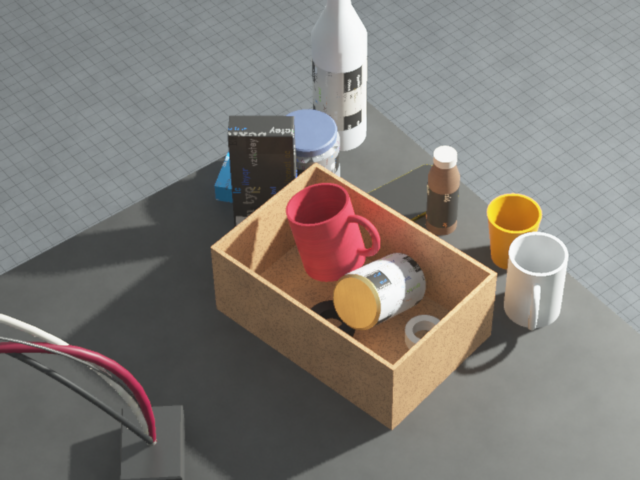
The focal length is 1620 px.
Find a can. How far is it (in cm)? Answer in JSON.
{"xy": [379, 291], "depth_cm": 201.6}
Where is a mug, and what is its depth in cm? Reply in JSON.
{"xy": [328, 232], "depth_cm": 202.1}
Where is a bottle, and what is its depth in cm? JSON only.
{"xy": [443, 192], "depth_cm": 215.5}
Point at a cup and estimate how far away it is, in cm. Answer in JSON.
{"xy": [510, 223], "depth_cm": 218.1}
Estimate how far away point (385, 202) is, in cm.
225.0
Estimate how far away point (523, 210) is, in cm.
216.1
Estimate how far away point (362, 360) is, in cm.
194.8
